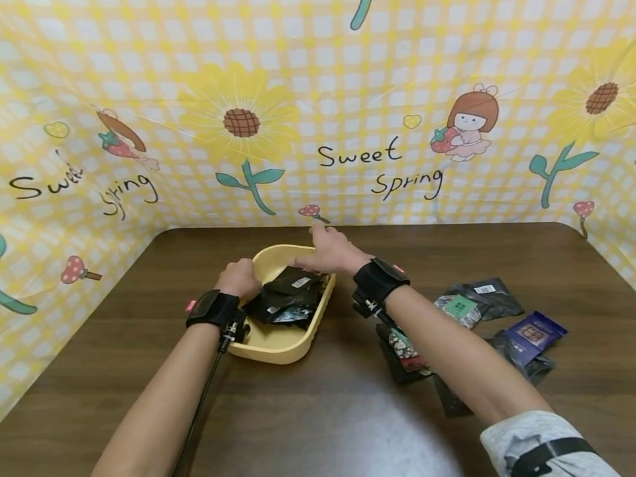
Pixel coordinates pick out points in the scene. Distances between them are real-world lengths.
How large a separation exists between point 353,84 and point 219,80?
19.9 cm

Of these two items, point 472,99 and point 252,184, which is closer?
point 472,99

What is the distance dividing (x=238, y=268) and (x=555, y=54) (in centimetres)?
62.7

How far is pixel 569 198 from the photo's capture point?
0.673m

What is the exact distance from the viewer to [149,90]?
509 millimetres

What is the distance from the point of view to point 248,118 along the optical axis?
1.764 ft

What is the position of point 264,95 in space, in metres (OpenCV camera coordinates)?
(-0.082, -0.248, 0.512)

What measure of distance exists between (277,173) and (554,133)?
1.734ft

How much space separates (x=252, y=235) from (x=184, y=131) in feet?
1.204

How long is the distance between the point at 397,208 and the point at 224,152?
39.4 centimetres

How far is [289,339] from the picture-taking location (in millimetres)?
535

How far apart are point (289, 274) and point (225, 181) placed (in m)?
0.241

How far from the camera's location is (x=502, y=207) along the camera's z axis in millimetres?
707

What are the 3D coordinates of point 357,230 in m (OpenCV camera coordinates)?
(0.097, -0.021, 0.786)

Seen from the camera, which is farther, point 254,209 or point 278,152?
point 254,209

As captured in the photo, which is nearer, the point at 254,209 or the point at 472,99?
the point at 472,99

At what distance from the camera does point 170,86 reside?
502 millimetres

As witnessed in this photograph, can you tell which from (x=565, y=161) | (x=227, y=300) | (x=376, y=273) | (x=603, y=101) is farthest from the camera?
(x=565, y=161)

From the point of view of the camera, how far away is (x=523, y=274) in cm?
60.2

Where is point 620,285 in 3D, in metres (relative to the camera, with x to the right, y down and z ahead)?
(0.561, 0.097, 0.550)

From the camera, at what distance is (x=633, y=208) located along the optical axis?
52.2cm

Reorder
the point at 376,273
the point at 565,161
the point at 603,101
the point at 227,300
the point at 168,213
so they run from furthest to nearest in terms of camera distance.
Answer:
1. the point at 168,213
2. the point at 565,161
3. the point at 603,101
4. the point at 227,300
5. the point at 376,273

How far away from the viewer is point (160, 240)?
2.725ft
